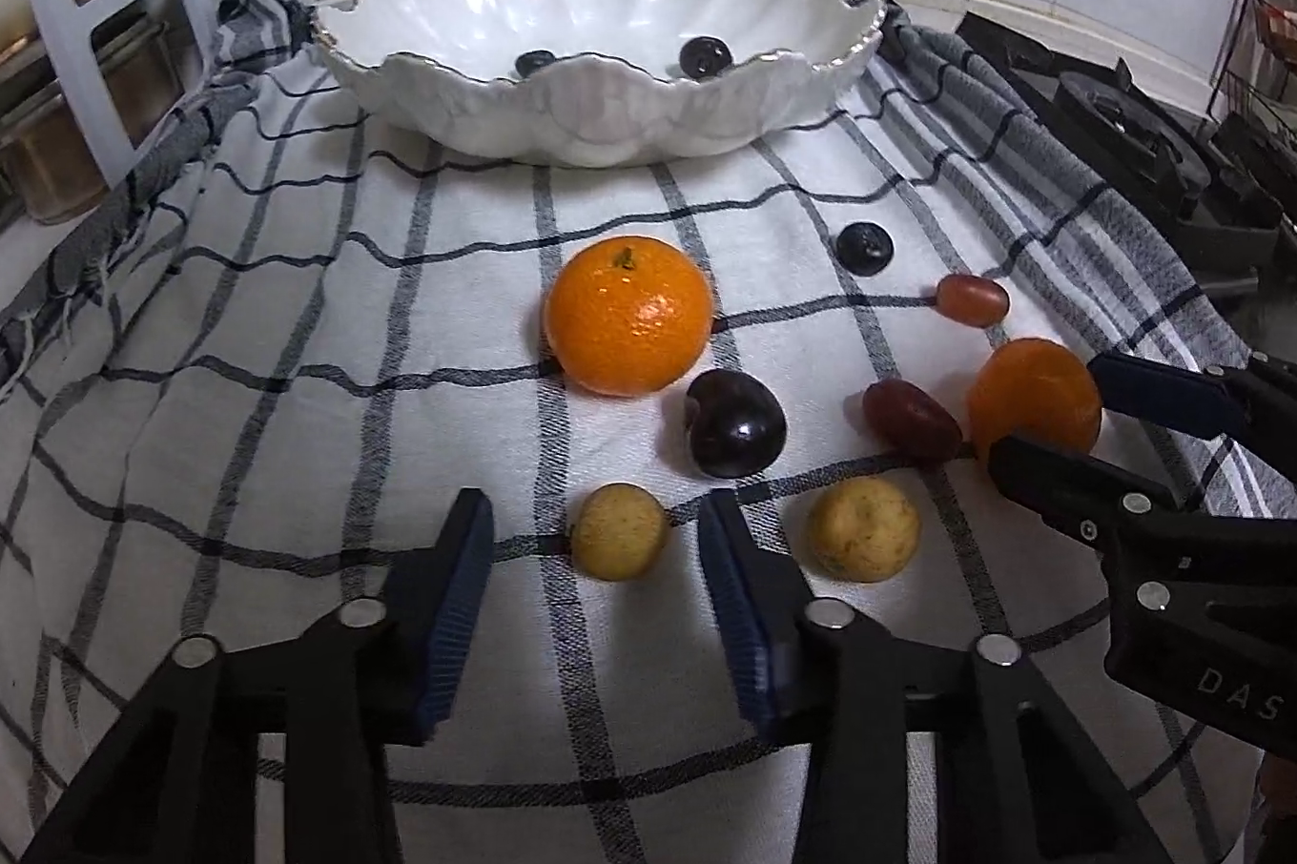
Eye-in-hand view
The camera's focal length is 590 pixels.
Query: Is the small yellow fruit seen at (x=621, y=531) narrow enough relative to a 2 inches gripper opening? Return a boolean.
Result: true
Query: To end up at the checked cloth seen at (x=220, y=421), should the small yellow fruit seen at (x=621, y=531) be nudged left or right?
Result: left
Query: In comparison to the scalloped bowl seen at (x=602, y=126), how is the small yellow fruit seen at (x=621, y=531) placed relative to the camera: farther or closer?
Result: closer
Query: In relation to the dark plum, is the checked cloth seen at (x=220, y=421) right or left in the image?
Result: left
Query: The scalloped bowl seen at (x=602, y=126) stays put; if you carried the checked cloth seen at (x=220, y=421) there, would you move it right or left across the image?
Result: right
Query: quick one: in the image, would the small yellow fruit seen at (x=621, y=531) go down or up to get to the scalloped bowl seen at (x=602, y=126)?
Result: up
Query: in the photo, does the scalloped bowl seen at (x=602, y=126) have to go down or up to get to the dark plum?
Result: down
